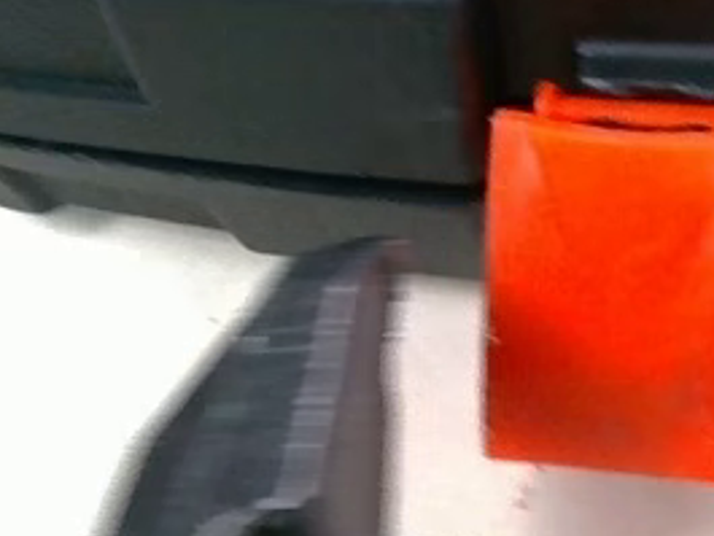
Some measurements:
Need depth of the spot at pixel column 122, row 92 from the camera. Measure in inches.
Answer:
5.2 in.
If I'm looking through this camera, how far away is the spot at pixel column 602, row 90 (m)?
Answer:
0.110 m.
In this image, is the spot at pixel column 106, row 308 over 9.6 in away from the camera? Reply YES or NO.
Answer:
NO.
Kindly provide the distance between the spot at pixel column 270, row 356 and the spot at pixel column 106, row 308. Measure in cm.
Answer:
9.8 cm.
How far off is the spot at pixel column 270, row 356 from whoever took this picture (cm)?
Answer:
7.6 cm.
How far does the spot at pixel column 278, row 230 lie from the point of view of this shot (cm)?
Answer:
15.1 cm.
